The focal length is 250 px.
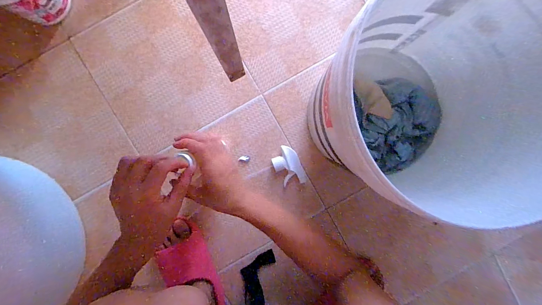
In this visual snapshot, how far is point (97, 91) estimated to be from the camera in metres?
0.542

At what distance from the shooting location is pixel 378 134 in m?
0.515

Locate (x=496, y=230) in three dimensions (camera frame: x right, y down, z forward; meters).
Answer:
(0.374, 0.129, 0.413)

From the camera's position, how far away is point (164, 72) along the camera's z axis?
0.547 m

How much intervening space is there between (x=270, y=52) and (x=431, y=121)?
36.6 cm

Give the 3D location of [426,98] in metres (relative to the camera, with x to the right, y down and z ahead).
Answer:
(0.320, -0.110, 0.512)

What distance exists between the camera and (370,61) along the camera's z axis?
0.573 metres

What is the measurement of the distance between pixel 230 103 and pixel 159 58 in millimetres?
181

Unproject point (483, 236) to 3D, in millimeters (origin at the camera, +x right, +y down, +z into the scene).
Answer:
(387, 153, 454)

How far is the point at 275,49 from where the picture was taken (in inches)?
21.85

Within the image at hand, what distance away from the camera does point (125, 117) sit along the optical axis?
0.548 m

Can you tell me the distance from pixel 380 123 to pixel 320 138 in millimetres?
127

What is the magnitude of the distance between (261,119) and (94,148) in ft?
1.222

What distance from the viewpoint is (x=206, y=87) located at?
54.7cm

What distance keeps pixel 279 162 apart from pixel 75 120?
45.3cm

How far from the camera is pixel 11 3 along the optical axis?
17.04 inches

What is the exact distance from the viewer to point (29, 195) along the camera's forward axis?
1.513 ft

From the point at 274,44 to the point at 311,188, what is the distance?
0.333m
